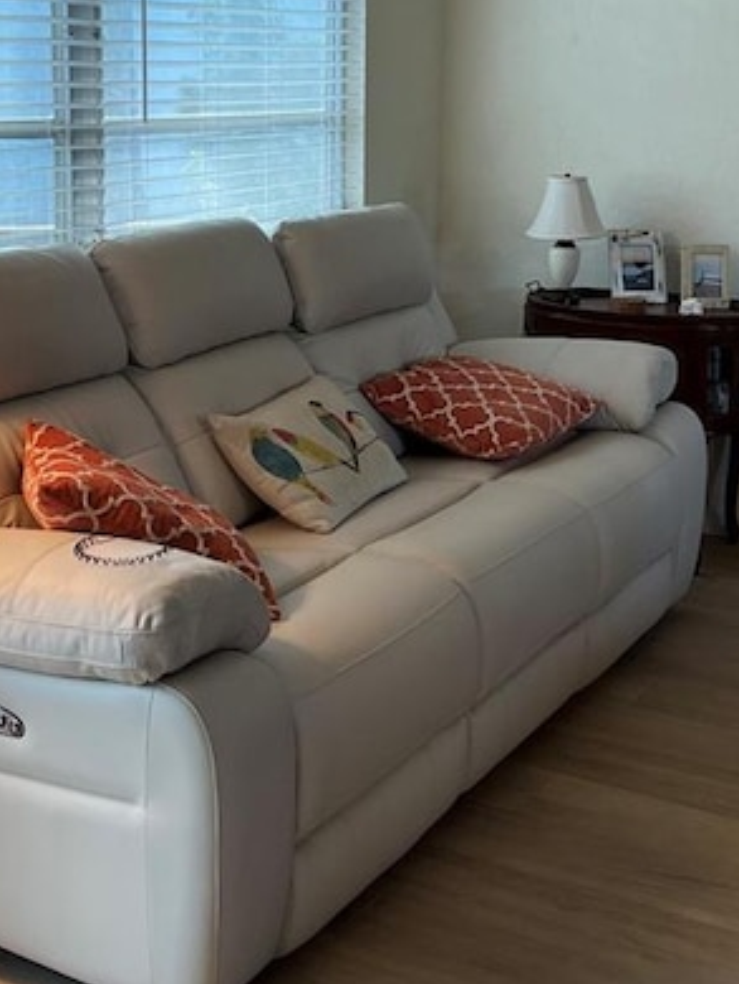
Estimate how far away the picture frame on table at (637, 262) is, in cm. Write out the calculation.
Edges: (637, 229), (637, 301)
Physical span ≈ 20.3 cm
Span in pixels = 301 − 229 = 72 px
Focal length ≈ 1530 px
Depth = focal length × physical span ÷ span in pixels = 1530 × 20.3 ÷ 72 = 431.4 cm
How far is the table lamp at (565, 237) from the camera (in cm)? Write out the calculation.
Edges: (587, 179), (545, 285)
Physical span ≈ 31.3 cm
Span in pixels = √((587 − 545)² + (285 − 179)²) = 114 px
Depth = focal length × physical span ÷ span in pixels = 1530 × 31.3 ÷ 114 = 420.1 cm
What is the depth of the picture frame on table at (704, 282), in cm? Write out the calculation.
Edges: (702, 244), (702, 312)
Physical span ≈ 18.7 cm
Span in pixels = 312 − 244 = 68 px
Depth = focal length × physical span ÷ span in pixels = 1530 × 18.7 ÷ 68 = 420.8 cm
